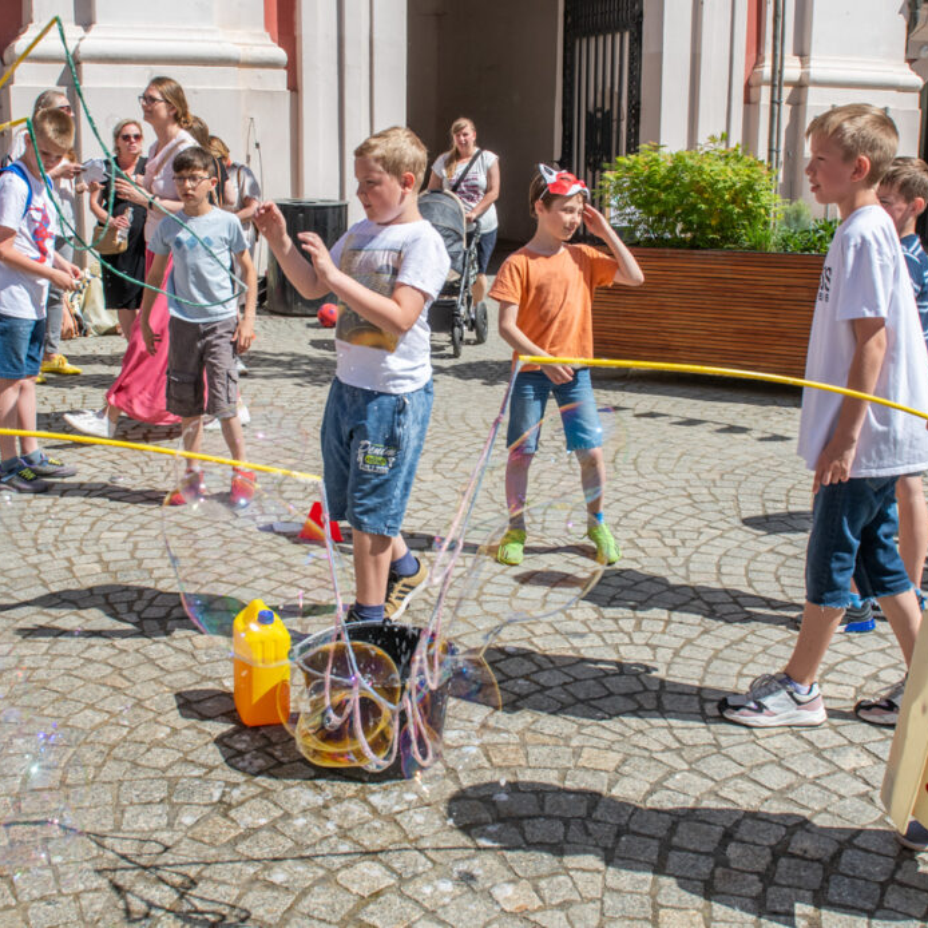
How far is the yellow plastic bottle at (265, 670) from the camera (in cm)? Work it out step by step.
Endpoints: (261, 599), (261, 726)
Actual size ≈ 37.1 cm
Apparent size = 726 - 599 = 127 px
Focal length ≈ 1240 px
Depth = focal length × actual size / apparent size = 1240 × 37.1 / 127 = 362.2 cm
